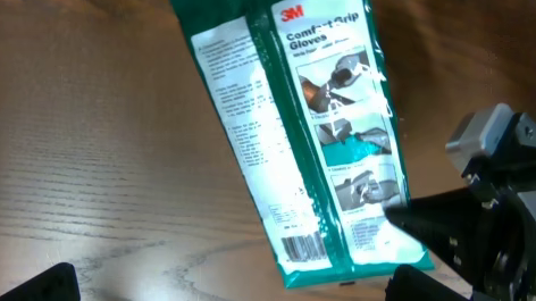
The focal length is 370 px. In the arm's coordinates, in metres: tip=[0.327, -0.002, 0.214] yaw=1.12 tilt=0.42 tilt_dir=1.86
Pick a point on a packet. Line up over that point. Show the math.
Packet: pixel (274, 10)
Going straight down, the gripper lands at: (143, 148)
Error right in the image ≈ 0.079 m
Error up in the image ≈ 0.099 m
Image right, in the arm's axes = (cos(yaw), sin(yaw)) = (cos(1.12), sin(1.12)) = (0.436, 0.900)
Image up, in the arm's axes = (-sin(yaw), cos(yaw)) = (-0.900, 0.436)
Move = error right × image right + error up × image up = 0.079 × (0.436, 0.900) + 0.099 × (-0.900, 0.436) = (-0.055, 0.114) m
New position = tip + move = (0.327, -0.002) + (-0.055, 0.114) = (0.272, 0.112) m
Length of the move = √((-0.055)² + 0.114²) = 0.127 m
Already lined up (within 0.02 m)? 0.127 ≥ 0.02, so no
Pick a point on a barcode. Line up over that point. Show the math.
Barcode: pixel (303, 245)
Going straight down, the gripper lands at: (143, 148)
Error right in the image ≈ 0.137 m
Error up in the image ≈ -0.092 m
Image right, in the arm's axes = (cos(yaw), sin(yaw)) = (cos(1.12), sin(1.12)) = (0.436, 0.900)
Image up, in the arm's axes = (-sin(yaw), cos(yaw)) = (-0.900, 0.436)
Move = error right × image right + error up × image up = 0.137 × (0.436, 0.900) + (-0.092) × (-0.900, 0.436) = (0.143, 0.083) m
New position = tip + move = (0.327, -0.002) + (0.143, 0.083) = (0.470, 0.081) m
Length of the move = √(0.143² + 0.083²) = 0.165 m
Already lined up (within 0.02 m)? 0.165 ≥ 0.02, so no
